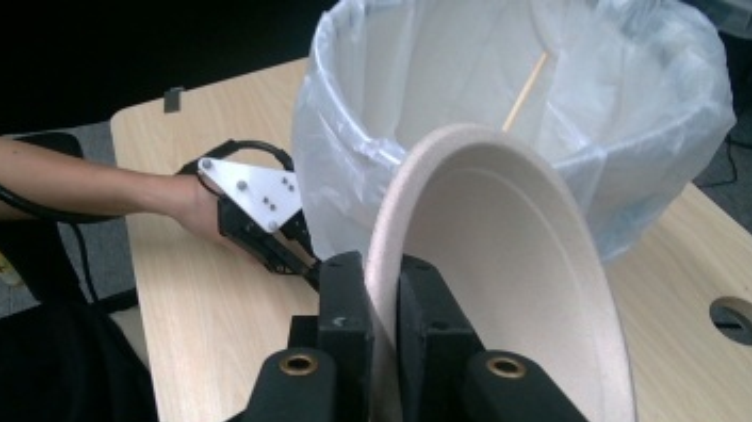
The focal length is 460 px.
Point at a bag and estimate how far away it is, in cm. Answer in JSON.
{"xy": [589, 75], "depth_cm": 30.9}
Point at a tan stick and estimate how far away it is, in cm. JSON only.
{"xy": [542, 58], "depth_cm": 35.1}
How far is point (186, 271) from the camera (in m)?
0.480
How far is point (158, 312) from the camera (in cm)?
45.5
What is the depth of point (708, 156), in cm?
23.8
